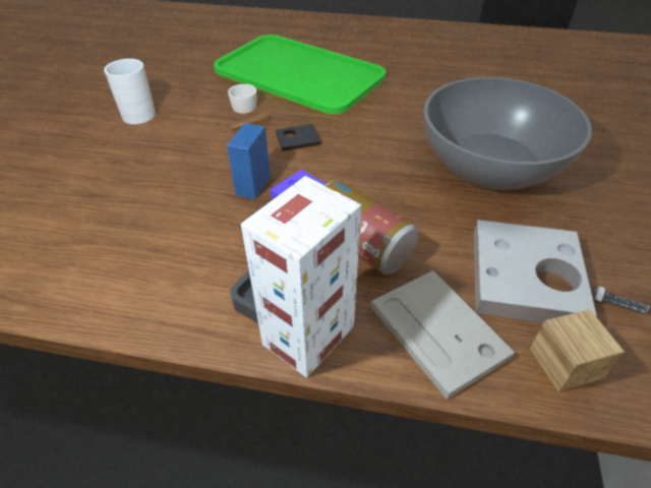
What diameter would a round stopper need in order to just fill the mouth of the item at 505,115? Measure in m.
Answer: ~0.21 meters
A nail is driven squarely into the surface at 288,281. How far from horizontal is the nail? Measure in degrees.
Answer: ~0°
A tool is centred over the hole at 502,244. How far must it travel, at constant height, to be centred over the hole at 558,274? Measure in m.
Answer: ~0.07 meters
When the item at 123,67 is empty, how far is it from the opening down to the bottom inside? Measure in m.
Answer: ~0.08 meters
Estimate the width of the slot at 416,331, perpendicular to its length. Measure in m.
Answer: ~0.02 meters
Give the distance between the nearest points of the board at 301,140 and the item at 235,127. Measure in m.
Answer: ~0.04 meters
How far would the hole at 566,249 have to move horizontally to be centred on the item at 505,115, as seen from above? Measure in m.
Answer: ~0.20 meters
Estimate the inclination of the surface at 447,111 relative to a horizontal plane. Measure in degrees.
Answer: ~62°
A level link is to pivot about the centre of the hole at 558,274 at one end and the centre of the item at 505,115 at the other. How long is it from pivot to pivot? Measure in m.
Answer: ~0.24 meters
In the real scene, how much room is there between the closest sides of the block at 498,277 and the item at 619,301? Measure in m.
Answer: ~0.01 meters
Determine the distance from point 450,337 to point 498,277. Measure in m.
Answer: ~0.09 meters
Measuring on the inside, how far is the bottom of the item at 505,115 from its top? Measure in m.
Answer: ~0.07 meters
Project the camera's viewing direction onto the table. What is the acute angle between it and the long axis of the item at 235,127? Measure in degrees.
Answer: ~54°
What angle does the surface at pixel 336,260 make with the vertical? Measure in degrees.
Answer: ~0°
